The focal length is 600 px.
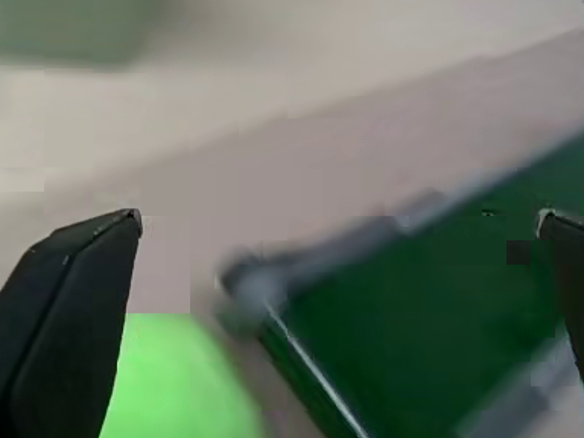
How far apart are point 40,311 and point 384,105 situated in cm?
40.3

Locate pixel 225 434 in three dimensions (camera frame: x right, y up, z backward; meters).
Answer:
(-0.024, -0.078, -0.220)

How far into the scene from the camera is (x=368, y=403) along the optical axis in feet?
0.729

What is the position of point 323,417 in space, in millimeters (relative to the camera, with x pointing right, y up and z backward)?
(11, -73, -224)

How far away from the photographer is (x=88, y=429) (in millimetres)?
78

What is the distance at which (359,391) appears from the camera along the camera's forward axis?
22.4 cm

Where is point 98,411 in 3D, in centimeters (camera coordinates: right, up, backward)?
(-2.6, -2.6, -8.1)

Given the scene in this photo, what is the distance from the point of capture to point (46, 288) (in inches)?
2.79

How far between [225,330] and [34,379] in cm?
18.2

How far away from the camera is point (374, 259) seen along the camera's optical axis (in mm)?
266

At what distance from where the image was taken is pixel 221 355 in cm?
23.3

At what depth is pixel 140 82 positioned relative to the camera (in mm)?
379

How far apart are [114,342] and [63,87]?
0.304 m

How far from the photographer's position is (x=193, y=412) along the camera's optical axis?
0.216m

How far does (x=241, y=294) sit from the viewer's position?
0.235 metres
